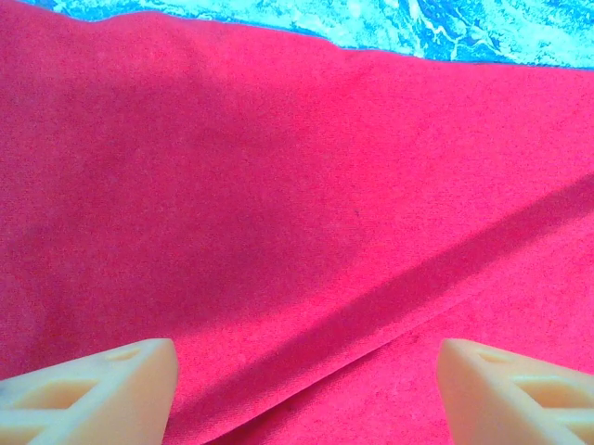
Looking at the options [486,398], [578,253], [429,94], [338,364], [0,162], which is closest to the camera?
[486,398]

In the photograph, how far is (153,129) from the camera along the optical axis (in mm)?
124

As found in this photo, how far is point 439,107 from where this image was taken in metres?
0.161

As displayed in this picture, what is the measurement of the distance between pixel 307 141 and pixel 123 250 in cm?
7.7

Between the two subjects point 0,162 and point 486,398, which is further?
point 0,162

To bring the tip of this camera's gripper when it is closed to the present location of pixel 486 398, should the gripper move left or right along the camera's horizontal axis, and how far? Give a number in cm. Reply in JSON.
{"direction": "right", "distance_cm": 3.5}

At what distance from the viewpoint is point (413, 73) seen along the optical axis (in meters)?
0.157

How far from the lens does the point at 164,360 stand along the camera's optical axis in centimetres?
8.8

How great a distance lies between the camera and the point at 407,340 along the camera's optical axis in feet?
0.498

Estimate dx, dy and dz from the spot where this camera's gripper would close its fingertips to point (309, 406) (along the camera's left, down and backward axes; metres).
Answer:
(-0.002, 0.035, -0.044)

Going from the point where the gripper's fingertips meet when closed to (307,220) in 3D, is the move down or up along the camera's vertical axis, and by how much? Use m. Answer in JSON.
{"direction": "up", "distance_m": 0.036}

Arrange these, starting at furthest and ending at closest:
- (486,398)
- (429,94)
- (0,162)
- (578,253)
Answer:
(578,253) > (429,94) > (0,162) > (486,398)

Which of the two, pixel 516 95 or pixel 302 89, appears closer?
pixel 302 89

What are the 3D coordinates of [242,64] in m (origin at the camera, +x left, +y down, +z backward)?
(0.022, -0.059, -0.135)

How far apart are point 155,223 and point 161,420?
6.2 cm

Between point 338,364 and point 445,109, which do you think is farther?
point 445,109

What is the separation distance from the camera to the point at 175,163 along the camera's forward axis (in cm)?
12.6

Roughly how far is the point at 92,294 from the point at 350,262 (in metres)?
0.092

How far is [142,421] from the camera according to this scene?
77mm

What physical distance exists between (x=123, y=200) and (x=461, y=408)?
11.4 centimetres

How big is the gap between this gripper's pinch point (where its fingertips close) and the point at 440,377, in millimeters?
35

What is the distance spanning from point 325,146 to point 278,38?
4.5cm

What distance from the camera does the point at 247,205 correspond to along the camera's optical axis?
13.3 centimetres

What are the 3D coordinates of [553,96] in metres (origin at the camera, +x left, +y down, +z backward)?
(-0.128, -0.064, -0.182)

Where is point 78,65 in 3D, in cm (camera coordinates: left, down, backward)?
(7.3, -5.2, -11.8)

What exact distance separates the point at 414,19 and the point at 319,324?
0.137m

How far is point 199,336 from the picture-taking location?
12.6 cm
